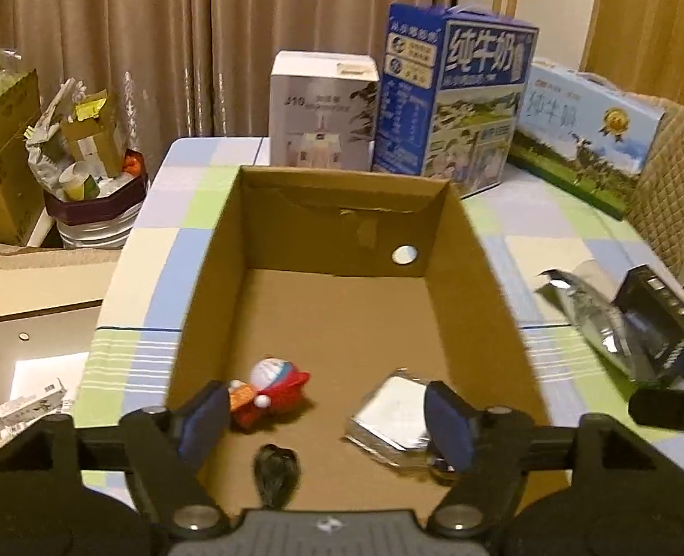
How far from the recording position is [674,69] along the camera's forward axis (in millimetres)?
713

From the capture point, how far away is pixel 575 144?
2.229ft

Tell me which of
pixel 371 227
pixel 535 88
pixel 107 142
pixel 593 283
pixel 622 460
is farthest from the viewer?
pixel 107 142

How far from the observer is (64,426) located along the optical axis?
3.16 inches

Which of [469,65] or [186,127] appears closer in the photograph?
[469,65]

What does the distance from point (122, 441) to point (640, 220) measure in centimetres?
111.4

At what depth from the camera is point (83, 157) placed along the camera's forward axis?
96.4cm

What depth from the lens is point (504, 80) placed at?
1.828 feet

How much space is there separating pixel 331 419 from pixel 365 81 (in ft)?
1.292

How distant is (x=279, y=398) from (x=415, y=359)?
0.149 metres

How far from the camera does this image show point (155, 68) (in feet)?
4.626

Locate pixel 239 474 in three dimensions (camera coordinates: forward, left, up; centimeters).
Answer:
(31.4, 7.8, -15.1)

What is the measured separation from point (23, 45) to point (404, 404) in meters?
1.808

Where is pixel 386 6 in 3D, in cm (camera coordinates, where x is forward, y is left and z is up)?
(133.7, -16.0, 93.8)

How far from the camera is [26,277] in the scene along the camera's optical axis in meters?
0.818

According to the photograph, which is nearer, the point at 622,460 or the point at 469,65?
the point at 622,460

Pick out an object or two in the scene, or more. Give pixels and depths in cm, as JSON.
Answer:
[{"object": "open cardboard box", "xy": [491, 285], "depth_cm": 32.5}]

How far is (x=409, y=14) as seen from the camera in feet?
1.519
